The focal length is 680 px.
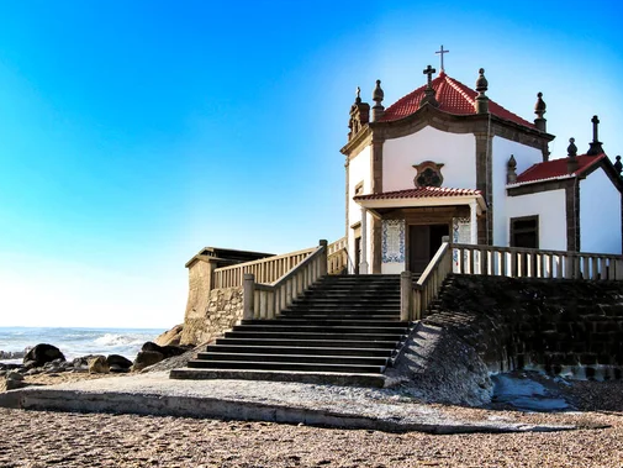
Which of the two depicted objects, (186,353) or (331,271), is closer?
(186,353)

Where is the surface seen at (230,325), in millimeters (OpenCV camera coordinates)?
(-2361, 2647, 19775)

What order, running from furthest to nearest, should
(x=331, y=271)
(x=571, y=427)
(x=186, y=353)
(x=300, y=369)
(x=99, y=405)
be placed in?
(x=331, y=271)
(x=186, y=353)
(x=300, y=369)
(x=99, y=405)
(x=571, y=427)

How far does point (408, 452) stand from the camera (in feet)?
22.1

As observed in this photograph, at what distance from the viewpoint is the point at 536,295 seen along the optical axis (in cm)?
1597

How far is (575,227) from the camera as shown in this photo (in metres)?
20.4

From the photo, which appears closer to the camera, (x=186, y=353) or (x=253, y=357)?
(x=253, y=357)

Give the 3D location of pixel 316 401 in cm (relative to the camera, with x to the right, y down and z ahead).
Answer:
(7, 227, 922)

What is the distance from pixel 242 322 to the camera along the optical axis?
46.4 feet

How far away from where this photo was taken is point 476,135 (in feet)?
70.1

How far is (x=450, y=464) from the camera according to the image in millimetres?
6160

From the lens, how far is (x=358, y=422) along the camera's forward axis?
27.2ft

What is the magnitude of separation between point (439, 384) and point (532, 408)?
1553mm

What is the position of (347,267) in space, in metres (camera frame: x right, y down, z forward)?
(1.15, 1.07, 22.02)

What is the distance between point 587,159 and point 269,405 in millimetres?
16514

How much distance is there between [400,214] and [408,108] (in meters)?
4.01

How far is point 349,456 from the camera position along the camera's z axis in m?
6.59

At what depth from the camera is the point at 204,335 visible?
21.8m

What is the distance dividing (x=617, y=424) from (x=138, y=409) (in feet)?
20.5

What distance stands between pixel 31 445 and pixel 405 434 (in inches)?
160

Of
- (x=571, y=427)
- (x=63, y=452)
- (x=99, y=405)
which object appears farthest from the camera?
(x=99, y=405)

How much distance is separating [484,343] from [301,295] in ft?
14.8

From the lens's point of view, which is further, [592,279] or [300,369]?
[592,279]
